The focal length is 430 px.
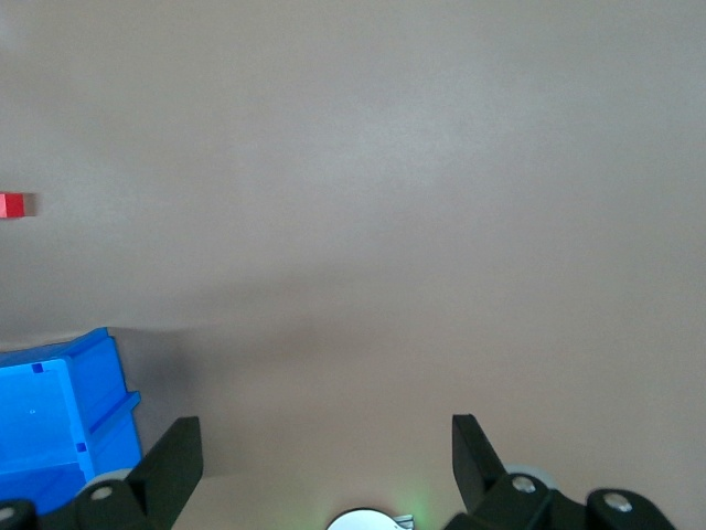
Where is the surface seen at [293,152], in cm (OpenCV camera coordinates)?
(-9.5, -17.4, 65.3)

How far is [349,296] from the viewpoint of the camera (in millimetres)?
689

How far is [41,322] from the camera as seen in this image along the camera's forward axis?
0.687 m

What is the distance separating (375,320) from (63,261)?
50.7 cm

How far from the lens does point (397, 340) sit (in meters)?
0.702

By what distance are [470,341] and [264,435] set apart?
0.383 metres

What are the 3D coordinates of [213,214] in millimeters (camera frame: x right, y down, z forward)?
(-222, -81, 665)

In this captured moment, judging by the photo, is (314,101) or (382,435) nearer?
(314,101)

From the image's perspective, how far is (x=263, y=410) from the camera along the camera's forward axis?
2.353 feet

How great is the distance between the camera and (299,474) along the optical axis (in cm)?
73.7

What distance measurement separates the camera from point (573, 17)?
0.629 metres

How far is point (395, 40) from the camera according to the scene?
2.066 ft

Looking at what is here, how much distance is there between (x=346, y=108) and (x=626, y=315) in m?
0.564

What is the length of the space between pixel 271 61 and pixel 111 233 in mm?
364

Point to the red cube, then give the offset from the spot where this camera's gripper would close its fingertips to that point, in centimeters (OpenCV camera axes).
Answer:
[12,205], offset (-50.4, -15.1, 47.0)

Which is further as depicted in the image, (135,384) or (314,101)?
(135,384)

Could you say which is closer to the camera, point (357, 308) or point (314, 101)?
point (314, 101)

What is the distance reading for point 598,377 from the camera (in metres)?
0.718
